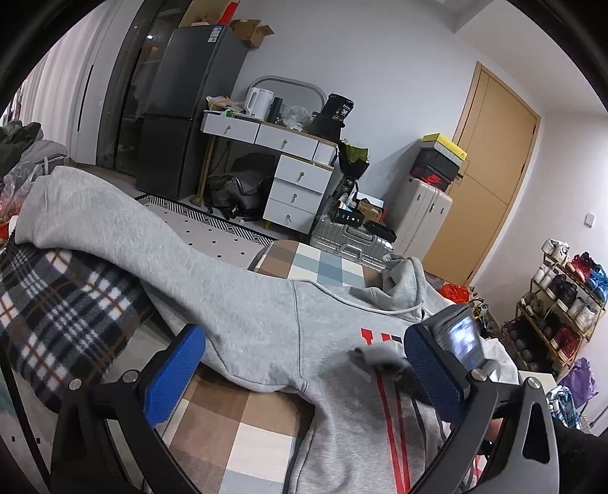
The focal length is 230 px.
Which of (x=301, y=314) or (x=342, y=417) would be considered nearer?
(x=342, y=417)

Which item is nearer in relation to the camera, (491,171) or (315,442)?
(315,442)

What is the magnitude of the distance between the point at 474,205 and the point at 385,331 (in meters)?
1.892

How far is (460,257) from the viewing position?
1.823 meters

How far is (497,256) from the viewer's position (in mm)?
1647

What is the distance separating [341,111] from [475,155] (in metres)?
1.226

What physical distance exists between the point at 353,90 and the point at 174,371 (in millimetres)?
1856

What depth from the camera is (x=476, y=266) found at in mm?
1826

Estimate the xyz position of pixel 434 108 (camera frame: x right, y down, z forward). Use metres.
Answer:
(1.008, -1.149, 1.296)

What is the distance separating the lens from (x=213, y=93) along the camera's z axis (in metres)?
1.225

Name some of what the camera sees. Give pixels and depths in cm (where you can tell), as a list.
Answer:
- grey hoodie (262, 323)
- plaid blanket (57, 304)
- black fridge (179, 110): 116.9 cm
- shoe rack (562, 300)
- checked bed cover (236, 429): 19.0 cm
- wooden door (490, 167): 139.2 cm

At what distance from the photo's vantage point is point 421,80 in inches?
47.42

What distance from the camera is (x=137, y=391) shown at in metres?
0.054

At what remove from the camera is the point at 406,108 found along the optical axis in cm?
134.9

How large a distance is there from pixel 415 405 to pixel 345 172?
1456 millimetres

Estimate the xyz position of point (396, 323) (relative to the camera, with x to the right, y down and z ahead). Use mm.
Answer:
(181, 125, 409)

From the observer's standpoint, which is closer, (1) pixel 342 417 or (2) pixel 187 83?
(1) pixel 342 417

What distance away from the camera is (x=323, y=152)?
1271 mm
